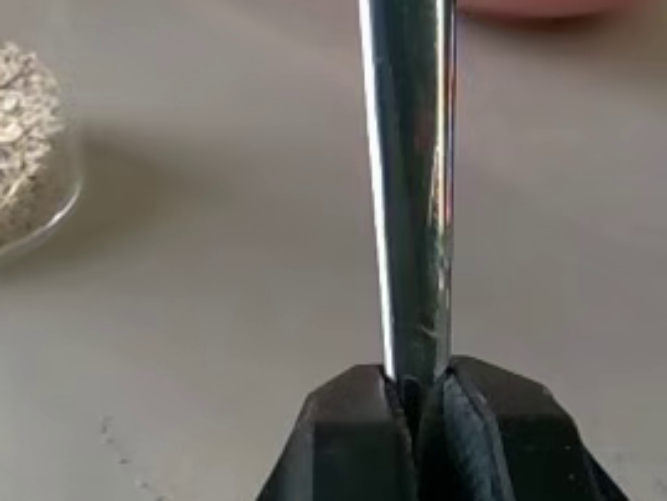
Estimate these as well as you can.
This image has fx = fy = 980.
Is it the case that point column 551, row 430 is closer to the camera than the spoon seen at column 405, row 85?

yes

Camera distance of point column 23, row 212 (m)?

about 0.188 m

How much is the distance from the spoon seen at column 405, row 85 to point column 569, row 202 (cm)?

about 12.2 cm

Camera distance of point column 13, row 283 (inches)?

about 7.2 in

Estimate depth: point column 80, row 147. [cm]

about 20.8 cm

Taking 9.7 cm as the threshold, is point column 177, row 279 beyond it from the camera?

yes

